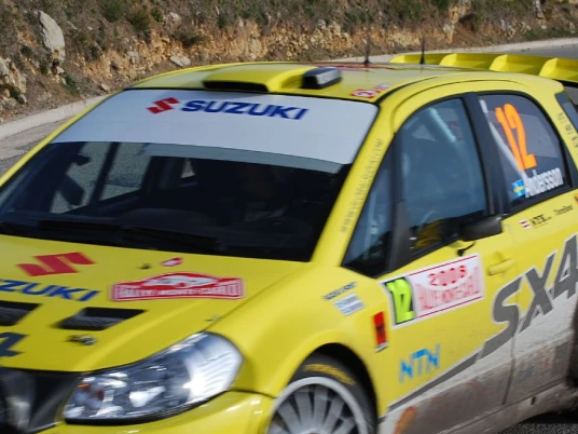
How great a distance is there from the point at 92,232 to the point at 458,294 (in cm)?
137

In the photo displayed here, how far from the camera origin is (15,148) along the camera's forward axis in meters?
15.2

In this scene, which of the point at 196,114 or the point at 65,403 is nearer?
the point at 65,403

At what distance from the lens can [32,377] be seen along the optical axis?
321 centimetres

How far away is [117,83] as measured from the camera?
22815mm

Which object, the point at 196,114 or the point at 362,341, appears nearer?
the point at 362,341

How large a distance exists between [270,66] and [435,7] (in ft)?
108

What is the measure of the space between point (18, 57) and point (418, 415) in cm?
1698

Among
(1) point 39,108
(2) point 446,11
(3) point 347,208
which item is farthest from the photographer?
(2) point 446,11

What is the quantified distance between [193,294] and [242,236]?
51 cm

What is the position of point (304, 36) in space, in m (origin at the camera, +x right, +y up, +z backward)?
(0.43, 4.91, -31.06)

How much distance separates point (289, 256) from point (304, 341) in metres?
0.44

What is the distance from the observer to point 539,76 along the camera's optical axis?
577 centimetres

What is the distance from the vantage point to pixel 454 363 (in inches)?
167

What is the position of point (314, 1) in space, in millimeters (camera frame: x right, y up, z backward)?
(708, 5983, -31785)

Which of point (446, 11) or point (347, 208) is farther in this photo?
point (446, 11)

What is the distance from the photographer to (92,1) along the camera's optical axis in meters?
23.8

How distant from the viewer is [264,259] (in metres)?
3.85

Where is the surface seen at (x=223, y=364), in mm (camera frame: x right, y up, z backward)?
(-190, -428, -3315)

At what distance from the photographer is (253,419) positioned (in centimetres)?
329

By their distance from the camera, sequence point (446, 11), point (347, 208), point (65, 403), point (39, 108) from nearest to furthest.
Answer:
point (65, 403)
point (347, 208)
point (39, 108)
point (446, 11)

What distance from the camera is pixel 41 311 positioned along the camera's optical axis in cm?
348

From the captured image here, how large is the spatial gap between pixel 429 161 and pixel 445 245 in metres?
0.37
